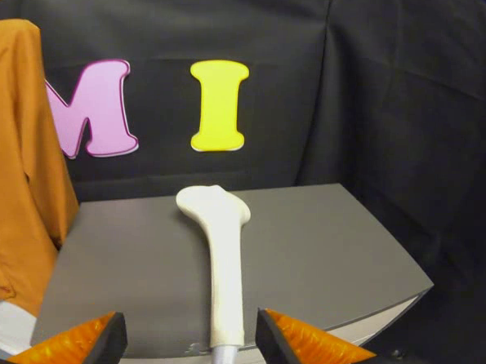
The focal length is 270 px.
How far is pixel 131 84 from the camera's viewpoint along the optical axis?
0.624 meters

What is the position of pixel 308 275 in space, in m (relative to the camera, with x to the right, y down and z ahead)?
(0.087, 0.132, 0.311)

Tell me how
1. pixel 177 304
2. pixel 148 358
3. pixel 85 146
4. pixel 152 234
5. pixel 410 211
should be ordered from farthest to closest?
pixel 85 146 > pixel 410 211 > pixel 152 234 > pixel 177 304 > pixel 148 358

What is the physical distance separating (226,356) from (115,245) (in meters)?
0.238

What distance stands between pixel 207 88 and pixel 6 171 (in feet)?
1.883

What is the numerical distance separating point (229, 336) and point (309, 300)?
0.116 meters

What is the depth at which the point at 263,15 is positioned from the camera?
0.632 meters

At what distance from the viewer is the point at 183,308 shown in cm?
25.4

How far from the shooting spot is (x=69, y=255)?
0.303 meters

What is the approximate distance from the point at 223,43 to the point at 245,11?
0.140m

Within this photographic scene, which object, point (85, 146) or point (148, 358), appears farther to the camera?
point (85, 146)

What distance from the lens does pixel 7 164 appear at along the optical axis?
9.21 inches

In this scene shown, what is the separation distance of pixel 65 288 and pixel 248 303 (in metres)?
0.227

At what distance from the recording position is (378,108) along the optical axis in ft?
2.148

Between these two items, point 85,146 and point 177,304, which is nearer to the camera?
point 177,304

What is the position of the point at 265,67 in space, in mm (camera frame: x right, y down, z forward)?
(81, -384, 717)

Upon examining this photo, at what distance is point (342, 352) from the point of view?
87mm

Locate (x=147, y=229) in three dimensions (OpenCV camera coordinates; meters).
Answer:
(-0.140, 0.080, 0.374)

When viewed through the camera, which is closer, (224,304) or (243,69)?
(224,304)

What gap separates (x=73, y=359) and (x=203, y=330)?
18.8cm

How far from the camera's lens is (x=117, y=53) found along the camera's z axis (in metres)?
0.566

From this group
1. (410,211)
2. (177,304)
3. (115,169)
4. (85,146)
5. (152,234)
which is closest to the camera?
(177,304)

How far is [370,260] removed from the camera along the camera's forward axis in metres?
0.337
